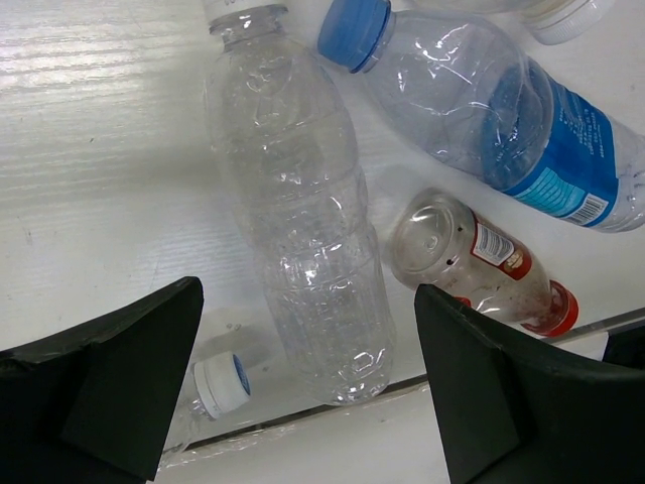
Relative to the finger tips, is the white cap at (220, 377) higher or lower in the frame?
Lower

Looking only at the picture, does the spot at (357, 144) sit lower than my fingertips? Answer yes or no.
No

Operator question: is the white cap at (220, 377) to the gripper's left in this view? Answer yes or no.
Yes

